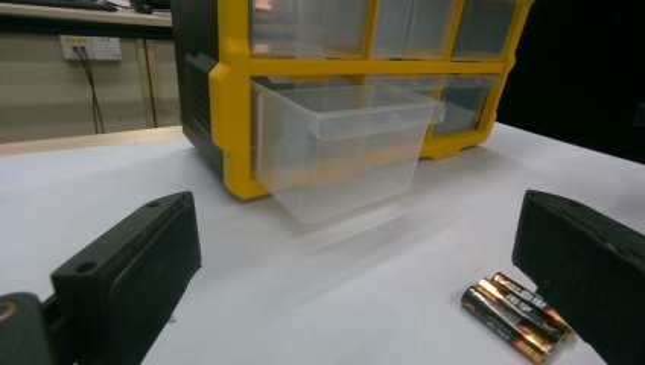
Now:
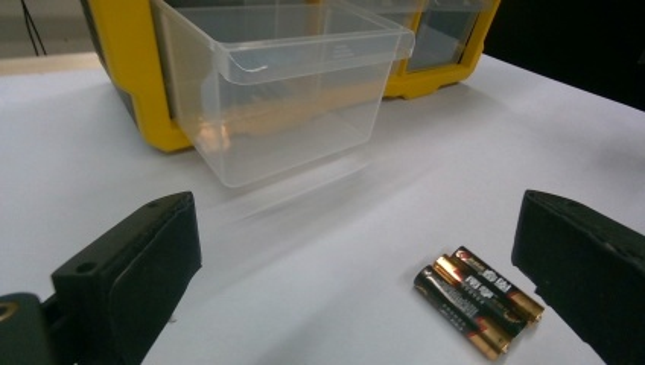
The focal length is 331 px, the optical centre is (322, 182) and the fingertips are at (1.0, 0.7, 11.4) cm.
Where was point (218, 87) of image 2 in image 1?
[305, 144]
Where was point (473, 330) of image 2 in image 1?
[518, 337]
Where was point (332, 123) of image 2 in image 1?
[376, 178]
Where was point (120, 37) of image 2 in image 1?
[228, 111]
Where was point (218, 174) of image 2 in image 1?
[294, 212]
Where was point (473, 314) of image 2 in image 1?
[516, 322]
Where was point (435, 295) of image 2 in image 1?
[481, 309]
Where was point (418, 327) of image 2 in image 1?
[469, 336]
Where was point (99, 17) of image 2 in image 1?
[215, 97]
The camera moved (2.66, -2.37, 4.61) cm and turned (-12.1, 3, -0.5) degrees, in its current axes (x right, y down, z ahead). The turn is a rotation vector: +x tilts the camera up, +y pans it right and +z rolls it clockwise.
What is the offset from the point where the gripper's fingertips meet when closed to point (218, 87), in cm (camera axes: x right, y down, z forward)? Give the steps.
Same point in image 1: (305, 144)
Lens distortion: small
Corrected for the turn = (305, 144) rotated by (12.1, -3, 0.5) degrees = (287, 70)
Shift in x = 287 − 218 = 69 px
Pixels from centre = 287 − 322 = -35 px
Depth = (focal length × move right − pixels from centre × move ahead) / shift = (331 × 2.66 − (-35) × 4.61) / 69 = (880.46 − (-161.35)) / 69 = 1041.81 / 69 = 15.1 cm
Right of the camera = (x − centre x) × depth / focal length = (218 − 322) × 15.1 / 331 = -4.7 cm
Down from the camera = (y − centre y) × depth / focal length = (87 − 182) × 15.1 / 331 = -4.3 cm
Offset = (right, down, depth) − fingertips = (-4.7, -4.3, 15.1) − (1.0, 0.7, 11.4) = (-5.7, -5.0, 3.7) cm
Would the fingertips close on that exact spot? no
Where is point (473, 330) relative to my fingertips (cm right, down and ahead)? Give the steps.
Same point in image 1: (518, 337)
Lens distortion: small
Corrected for the turn = (518, 337) rotated by (12.1, -3, 0.5) degrees = (482, 257)
Shift in y = 257 − 330 = -73 px
Pixels from centre = 257 − 182 = 75 px
Depth = (focal length × move down − pixels from centre × move ahead) / shift = (331 × (-2.37) − 75 × 4.61) / (-73) = (-784.47 − 345.75) / (-73) = -1130.22 / (-73) = 15.5 cm
Right of the camera = (x − centre x) × depth / focal length = (473 − 322) × 15.5 / 331 = 7.1 cm
Down from the camera = (y − centre y) × depth / focal length = (330 − 182) × 15.5 / 331 = 6.9 cm
Offset = (right, down, depth) − fingertips = (7.1, 6.9, 15.5) − (1.0, 0.7, 11.4) = (6.1, 6.2, 4.1) cm
Would the fingertips close on that exact spot? no
